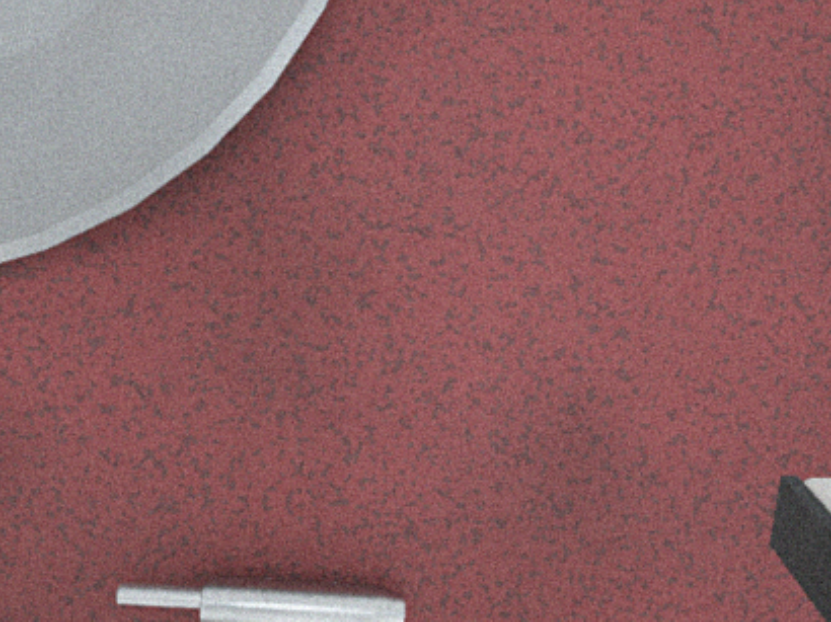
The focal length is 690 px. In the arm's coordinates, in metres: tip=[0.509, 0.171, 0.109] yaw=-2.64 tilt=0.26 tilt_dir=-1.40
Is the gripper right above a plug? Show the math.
Plug: at (272, 600)
Going straight down, the gripper lands at: (323, 371)
Gap right in the image ≈ -0.011 m
Gap up in the image ≈ -0.045 m
Image right, in the arm's axes = (cos(yaw), sin(yaw)) = (cos(-2.64), sin(-2.64)) = (-0.877, -0.481)
Image up, in the arm's axes = (-sin(yaw), cos(yaw)) = (0.481, -0.877)
Move = gap right · image right + gap up · image up = -0.011 · (-0.877, -0.481) + (-0.045) · (0.481, -0.877) = (-0.012, 0.045) m
New position = tip + move = (0.509, 0.171) + (-0.012, 0.045) = (0.497, 0.216) m
Length of the move = √((-0.012)² + 0.045²) = 0.047 m
Lined up (within 0.02 m)? 0.047 ≥ 0.02, so no
